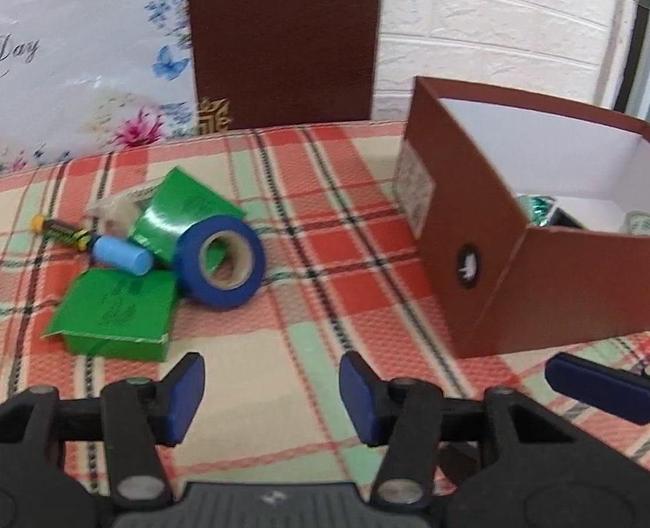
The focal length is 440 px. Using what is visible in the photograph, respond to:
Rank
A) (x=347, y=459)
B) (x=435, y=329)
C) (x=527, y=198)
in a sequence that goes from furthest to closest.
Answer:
(x=527, y=198) → (x=435, y=329) → (x=347, y=459)

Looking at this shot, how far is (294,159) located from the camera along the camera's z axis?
0.411 m

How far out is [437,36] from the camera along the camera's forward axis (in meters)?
0.505

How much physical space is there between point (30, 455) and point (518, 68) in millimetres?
707

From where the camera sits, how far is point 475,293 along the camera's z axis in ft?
0.790

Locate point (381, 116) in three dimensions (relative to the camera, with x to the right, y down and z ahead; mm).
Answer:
(78, -194, 556)

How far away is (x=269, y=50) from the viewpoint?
42.6 cm

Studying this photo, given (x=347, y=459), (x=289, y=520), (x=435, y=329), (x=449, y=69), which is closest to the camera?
(x=289, y=520)

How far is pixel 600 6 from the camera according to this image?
0.539 meters

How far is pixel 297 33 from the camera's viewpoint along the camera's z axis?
424 millimetres

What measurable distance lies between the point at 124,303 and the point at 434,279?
206 millimetres

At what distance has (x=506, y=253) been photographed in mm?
207

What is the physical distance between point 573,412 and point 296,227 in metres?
0.245

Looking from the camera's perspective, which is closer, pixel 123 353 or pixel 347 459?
pixel 347 459

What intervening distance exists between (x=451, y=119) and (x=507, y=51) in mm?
411

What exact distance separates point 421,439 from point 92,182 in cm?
38.4

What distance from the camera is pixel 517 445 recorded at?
0.073 meters

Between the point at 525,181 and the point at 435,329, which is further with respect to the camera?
the point at 525,181

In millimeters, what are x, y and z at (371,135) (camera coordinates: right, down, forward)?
(52, -138, 459)

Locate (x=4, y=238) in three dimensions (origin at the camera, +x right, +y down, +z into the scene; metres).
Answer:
(-0.264, -0.021, 0.293)

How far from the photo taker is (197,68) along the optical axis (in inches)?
16.21

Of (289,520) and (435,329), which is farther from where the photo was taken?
(435,329)

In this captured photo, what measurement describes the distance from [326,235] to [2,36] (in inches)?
14.80
